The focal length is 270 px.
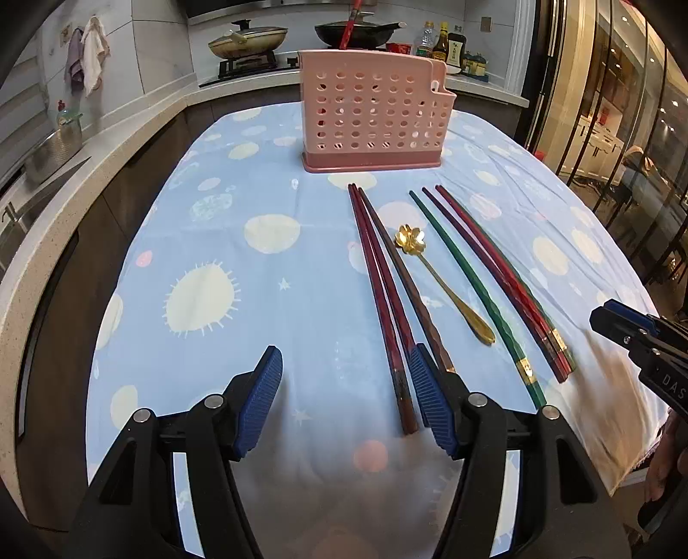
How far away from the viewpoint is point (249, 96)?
0.644 metres

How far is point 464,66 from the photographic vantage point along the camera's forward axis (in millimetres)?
883

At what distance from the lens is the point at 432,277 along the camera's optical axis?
201mm

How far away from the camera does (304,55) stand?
0.617 ft

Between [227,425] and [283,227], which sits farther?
[283,227]

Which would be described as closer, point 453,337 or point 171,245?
point 453,337

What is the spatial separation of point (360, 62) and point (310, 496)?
34.7cm

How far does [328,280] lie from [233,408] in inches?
5.14

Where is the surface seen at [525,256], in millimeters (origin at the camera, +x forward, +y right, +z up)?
(221, 181, 23)

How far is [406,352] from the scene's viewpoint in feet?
0.523

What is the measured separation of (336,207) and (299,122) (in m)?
0.276

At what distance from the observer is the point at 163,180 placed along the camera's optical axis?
519 mm

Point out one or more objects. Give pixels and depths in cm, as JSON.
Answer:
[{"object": "desk", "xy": [267, 301], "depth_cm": 18.2}, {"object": "dark red chopsticks", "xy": [379, 293], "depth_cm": 18.8}]

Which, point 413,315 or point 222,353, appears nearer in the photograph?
point 222,353

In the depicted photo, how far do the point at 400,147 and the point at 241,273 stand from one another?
0.236 m

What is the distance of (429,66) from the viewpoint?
20.8 centimetres

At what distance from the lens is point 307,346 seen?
0.534 ft

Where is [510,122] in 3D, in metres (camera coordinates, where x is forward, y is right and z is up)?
(0.847, 0.730, 0.693)
